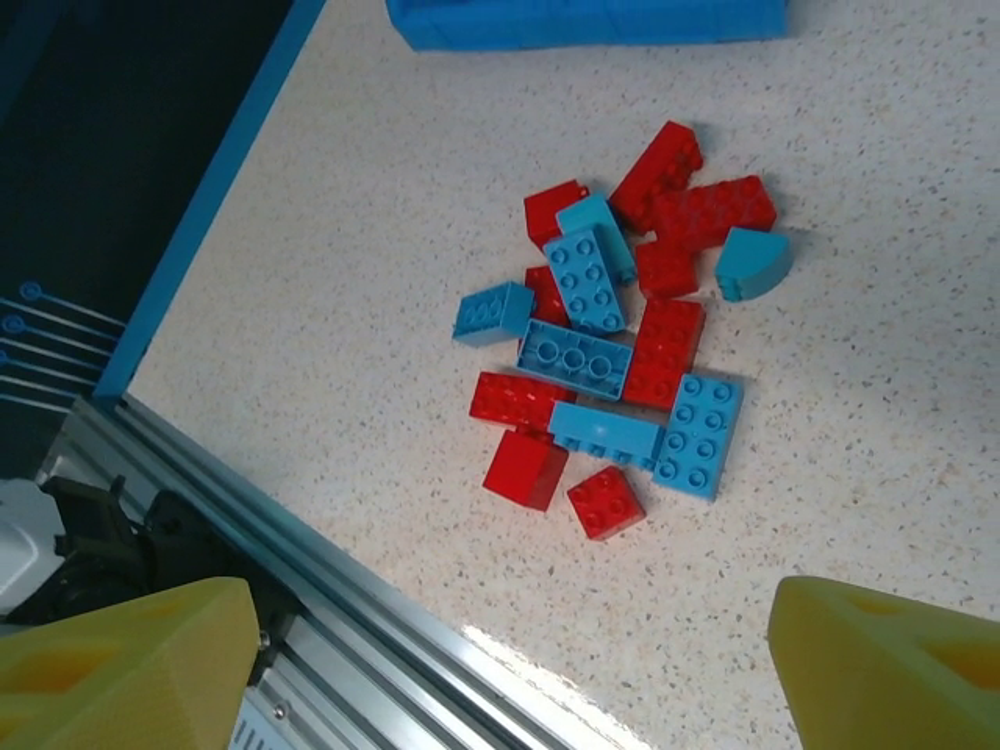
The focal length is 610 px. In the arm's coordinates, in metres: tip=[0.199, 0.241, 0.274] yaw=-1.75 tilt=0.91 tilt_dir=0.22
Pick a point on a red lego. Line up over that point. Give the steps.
Red lego: pixel (605, 503)
Where the gripper would land: (744, 606)
Error right in the image ≈ -0.064 m
Error up in the image ≈ 0.055 m
Image right, in the arm's axes = (cos(yaw), sin(yaw)) = (cos(-1.75), sin(-1.75)) = (-0.178, -0.984)
Image up, in the arm's axes = (-sin(yaw), cos(yaw)) = (0.984, -0.178)
Move = error right × image right + error up × image up = -0.064 × (-0.178, -0.984) + 0.055 × (0.984, -0.178) = (0.066, 0.053) m
New position = tip + move = (0.199, 0.241) + (0.066, 0.053) = (0.265, 0.294) m
Length of the move = √(0.066² + 0.053²) = 0.085 m
Lined up before moving (within 0.02 m)? 0.085 ≥ 0.02, so no
